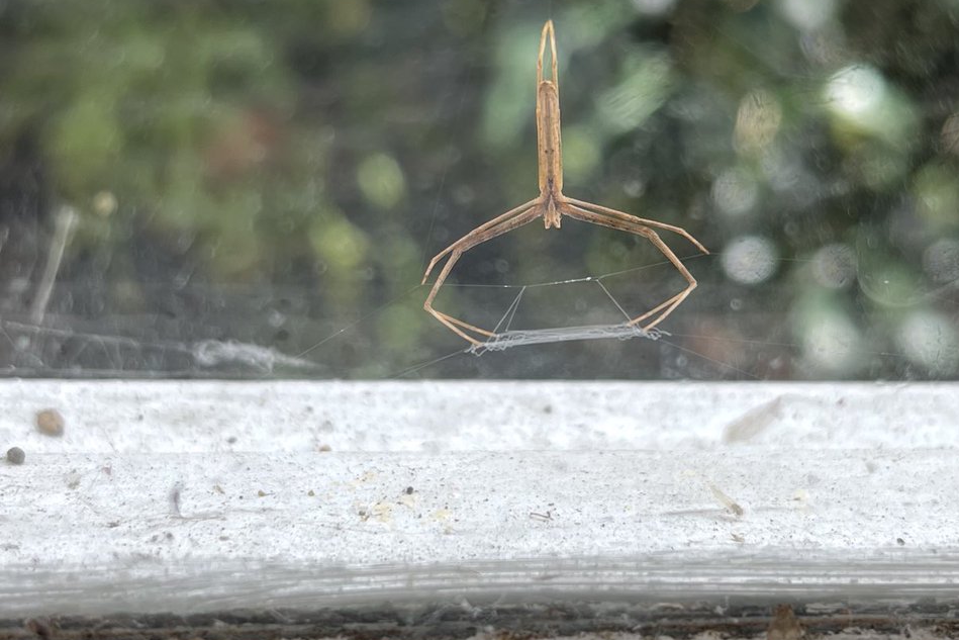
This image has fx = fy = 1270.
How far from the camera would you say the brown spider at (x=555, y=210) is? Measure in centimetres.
roughly 17.8 centimetres

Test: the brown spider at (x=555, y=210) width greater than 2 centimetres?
yes

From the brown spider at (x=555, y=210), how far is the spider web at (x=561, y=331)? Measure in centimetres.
roughly 1.8 centimetres

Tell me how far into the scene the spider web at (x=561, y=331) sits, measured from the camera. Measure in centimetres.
roughly 17.0 centimetres

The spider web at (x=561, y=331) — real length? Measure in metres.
roughly 0.026 metres

